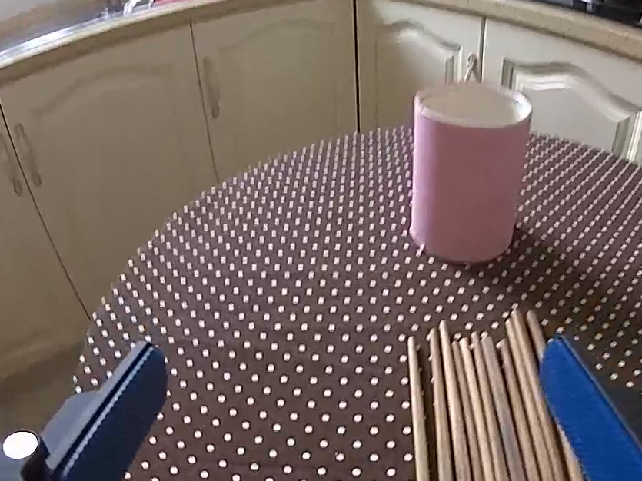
[request] With the gripper camera view in mind, would the pink cup located at (x=470, y=129) be wider than 5 inches?
[reply] No.
[request] Determine whether the pink cup located at (x=470, y=129) must move left or right to become horizontally centred in the image.
[reply] left
